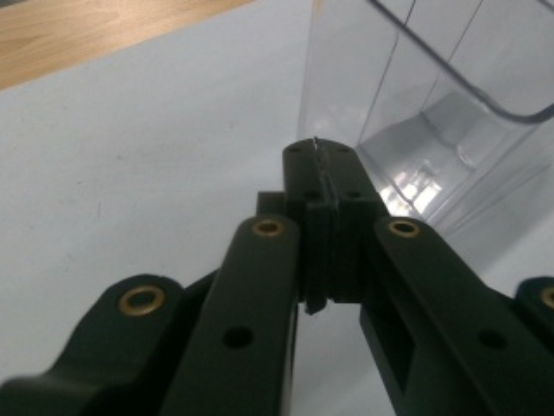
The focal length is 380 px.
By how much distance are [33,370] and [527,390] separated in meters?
0.149

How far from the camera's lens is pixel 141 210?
6.41 inches

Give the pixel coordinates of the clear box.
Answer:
[476, 111]

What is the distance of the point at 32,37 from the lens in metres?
0.238

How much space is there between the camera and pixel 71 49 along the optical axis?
234mm

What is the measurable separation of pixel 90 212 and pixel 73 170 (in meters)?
0.024

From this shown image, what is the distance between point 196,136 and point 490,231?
0.142m

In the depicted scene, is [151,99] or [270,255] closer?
[270,255]

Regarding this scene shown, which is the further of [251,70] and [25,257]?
[251,70]

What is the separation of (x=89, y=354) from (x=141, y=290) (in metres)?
0.015

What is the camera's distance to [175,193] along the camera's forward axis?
0.167 meters

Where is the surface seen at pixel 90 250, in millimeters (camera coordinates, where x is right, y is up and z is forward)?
(-75, -17, 154)

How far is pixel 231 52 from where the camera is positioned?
0.211 m

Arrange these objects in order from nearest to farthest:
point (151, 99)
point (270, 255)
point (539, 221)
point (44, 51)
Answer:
point (270, 255) → point (539, 221) → point (151, 99) → point (44, 51)

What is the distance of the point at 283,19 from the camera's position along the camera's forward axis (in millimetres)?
226

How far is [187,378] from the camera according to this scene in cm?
4.9

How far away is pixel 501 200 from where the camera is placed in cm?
17.1

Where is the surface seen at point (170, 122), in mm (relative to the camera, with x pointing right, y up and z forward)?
(-52, 42, 186)
